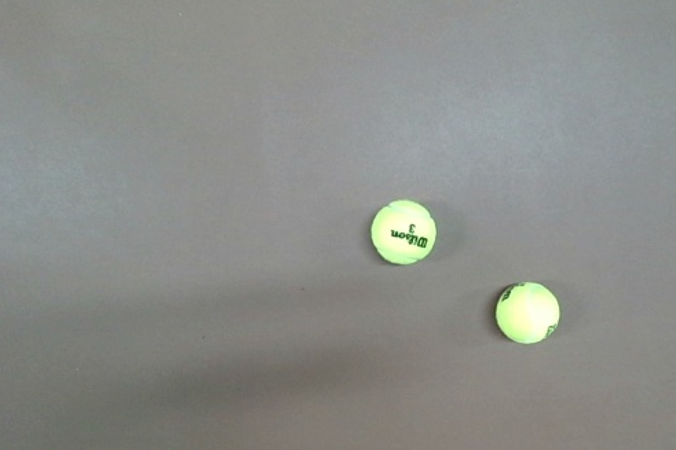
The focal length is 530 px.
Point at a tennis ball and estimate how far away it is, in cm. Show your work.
Pixel: (405, 230)
Opposite edges: (371, 231), (435, 231)
Size in pixels = 435 − 371 = 64 px
Actual size ≈ 6.8 cm
Depth = focal length × actual size ÷ size in pixels = 530 × 6.8 ÷ 64 = 56.3 cm
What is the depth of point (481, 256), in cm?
61.7
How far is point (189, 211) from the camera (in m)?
0.601
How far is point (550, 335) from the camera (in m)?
0.630
